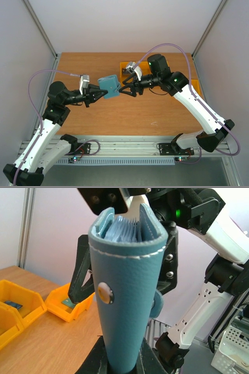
depth reading for the credit cards located at (124,227) (inches) = 2.6
camera-to-spot at pixel (192,250) distance (inches) = 28.5
depth of the spot at pixel (244,351) (inches) = 32.9
distance to the spot at pixel (32,352) minus distance to the spot at pixel (115,344) (inches) = 16.4
